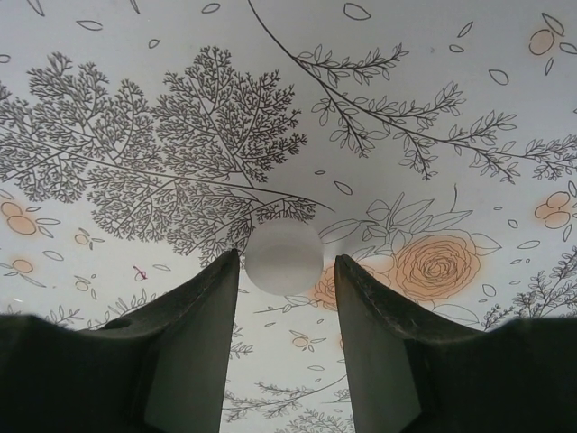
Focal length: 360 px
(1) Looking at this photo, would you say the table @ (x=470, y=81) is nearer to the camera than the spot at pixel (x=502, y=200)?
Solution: Yes.
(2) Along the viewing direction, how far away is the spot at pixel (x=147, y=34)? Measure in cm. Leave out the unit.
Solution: 11.0
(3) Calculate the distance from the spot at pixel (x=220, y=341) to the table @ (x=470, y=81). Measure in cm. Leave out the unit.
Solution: 11.6
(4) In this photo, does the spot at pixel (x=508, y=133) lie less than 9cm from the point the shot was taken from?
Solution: No.
